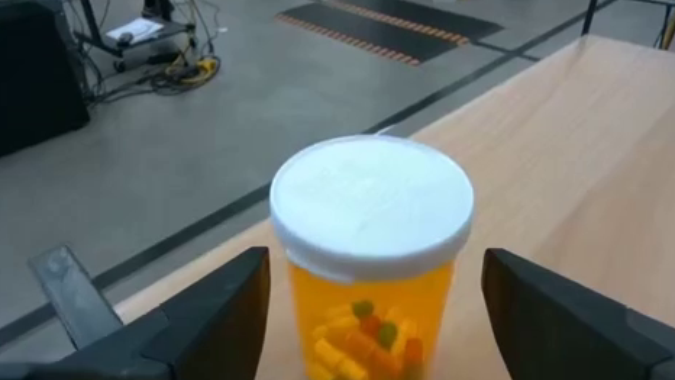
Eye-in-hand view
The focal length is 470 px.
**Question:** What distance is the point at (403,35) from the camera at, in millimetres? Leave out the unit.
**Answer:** 3099

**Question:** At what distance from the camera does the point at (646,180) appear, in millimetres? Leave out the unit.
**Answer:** 218

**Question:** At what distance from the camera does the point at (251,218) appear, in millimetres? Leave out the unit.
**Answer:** 1729

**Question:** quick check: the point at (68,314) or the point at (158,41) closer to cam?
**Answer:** point at (68,314)

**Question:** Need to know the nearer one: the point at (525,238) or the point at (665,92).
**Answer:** point at (525,238)

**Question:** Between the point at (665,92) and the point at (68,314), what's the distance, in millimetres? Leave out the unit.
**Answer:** 336

